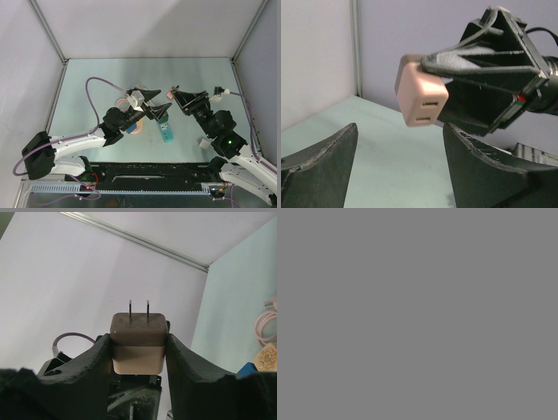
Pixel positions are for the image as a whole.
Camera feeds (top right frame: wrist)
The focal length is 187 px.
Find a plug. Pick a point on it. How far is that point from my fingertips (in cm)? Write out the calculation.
Where the fingertips would meet: at (400, 126), depth: about 14.9 cm
Plug: at (422, 97), depth: about 12.5 cm
Forward = object depth - fingertip depth = 12.5 - 14.9 = -2.4 cm
Right of the fingertips: about 1.5 cm
Down from the fingertips: about -2.2 cm
Total distance = sqrt(forward^2 + right^2 + down^2) = sqrt((-2.4)^2 + 1.5^2 + (-2.2)^2) = 3.6 cm
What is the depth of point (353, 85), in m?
0.909
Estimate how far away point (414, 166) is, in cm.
54.4
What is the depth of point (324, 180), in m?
0.086
